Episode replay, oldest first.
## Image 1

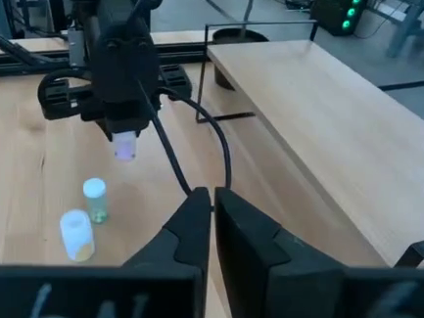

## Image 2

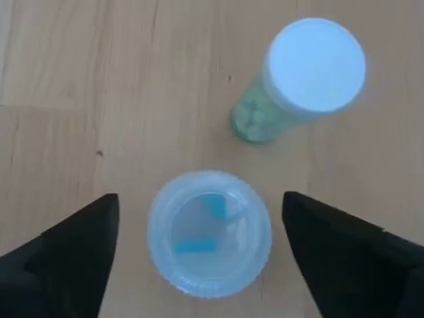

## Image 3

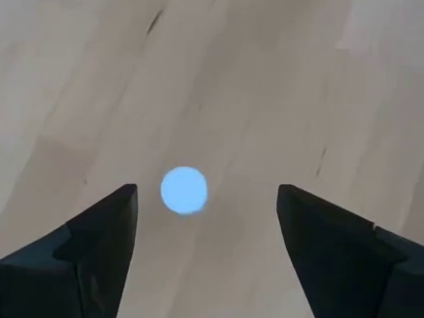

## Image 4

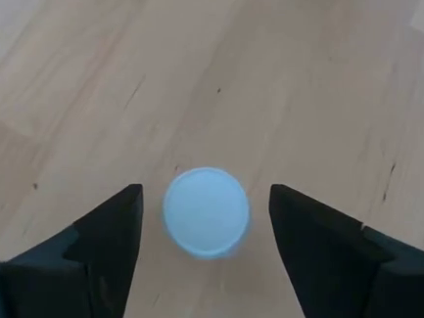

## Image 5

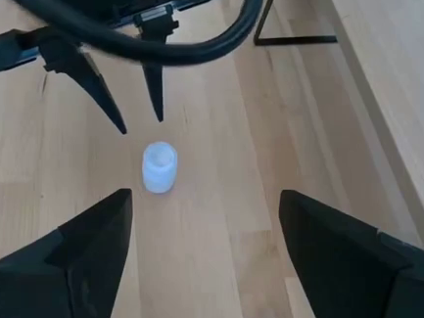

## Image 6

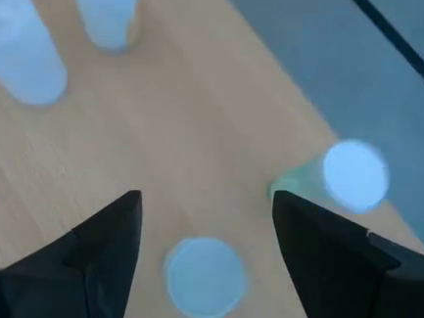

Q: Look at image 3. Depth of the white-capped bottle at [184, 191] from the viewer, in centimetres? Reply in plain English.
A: Roughly 18 centimeters.
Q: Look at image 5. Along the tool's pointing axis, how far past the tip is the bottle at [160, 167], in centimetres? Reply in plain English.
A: Something like 17 centimeters.
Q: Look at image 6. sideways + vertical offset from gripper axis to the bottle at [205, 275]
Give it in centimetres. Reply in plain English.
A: I'd say 0 centimeters to the left and 2 centimeters down.
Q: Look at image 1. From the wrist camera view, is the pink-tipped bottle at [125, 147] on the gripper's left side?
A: Yes.
